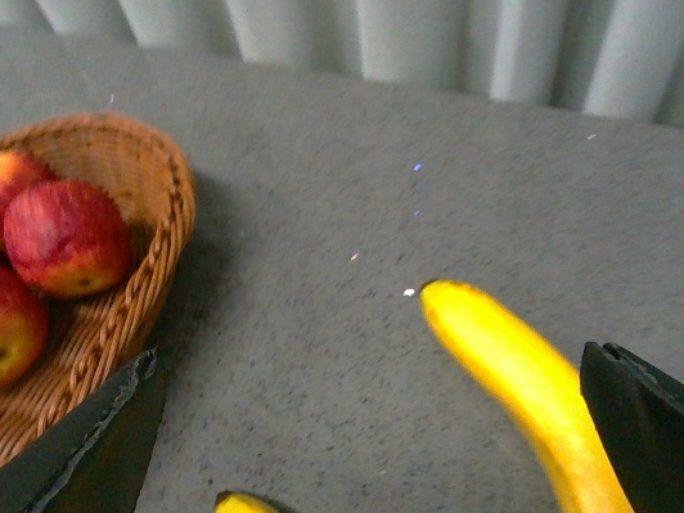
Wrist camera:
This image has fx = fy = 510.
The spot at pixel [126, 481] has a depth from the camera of 8.3 centimetres.
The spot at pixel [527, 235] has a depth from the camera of 35.6 centimetres.
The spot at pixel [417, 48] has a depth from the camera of 42.4 centimetres.
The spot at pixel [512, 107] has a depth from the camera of 43.3 centimetres.
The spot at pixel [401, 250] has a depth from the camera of 36.3 centimetres.
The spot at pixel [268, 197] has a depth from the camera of 42.2 centimetres.
